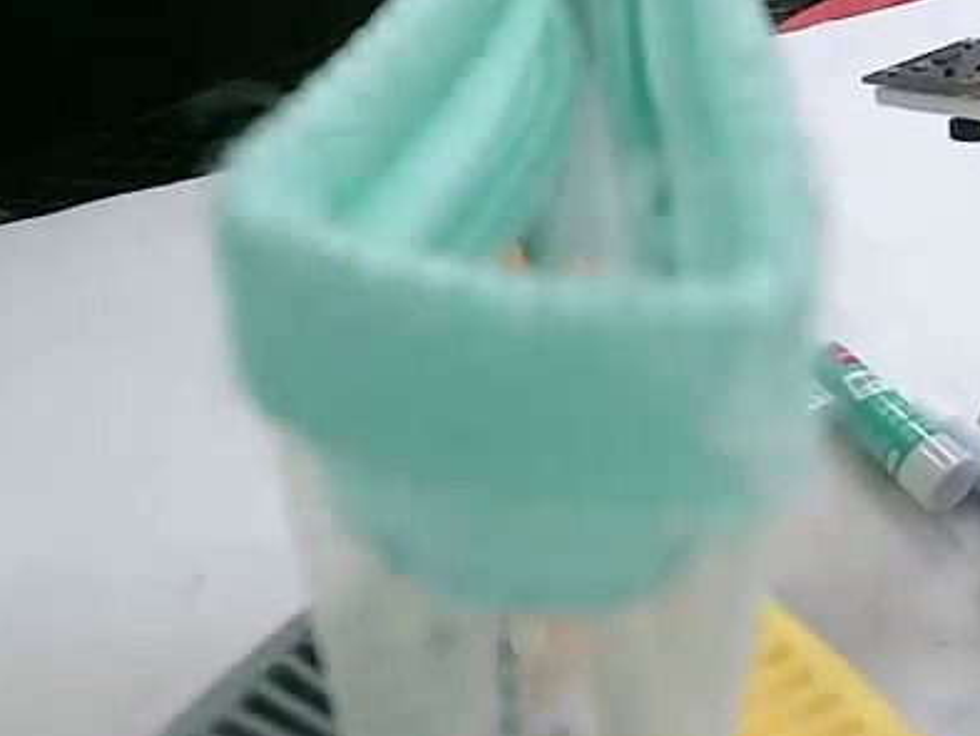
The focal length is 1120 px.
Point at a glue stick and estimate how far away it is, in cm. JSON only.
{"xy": [921, 458], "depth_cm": 32.4}
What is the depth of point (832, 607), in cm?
30.3
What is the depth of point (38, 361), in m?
0.376
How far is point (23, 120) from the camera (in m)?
0.576
